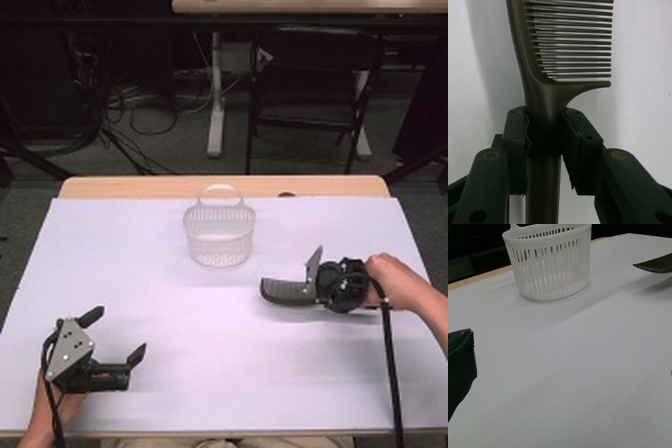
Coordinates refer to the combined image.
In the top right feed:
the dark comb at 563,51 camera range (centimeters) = 9.1
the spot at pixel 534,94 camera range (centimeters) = 8.8
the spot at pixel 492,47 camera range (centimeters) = 11.4
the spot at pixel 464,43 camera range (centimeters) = 10.8
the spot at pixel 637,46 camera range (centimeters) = 15.2
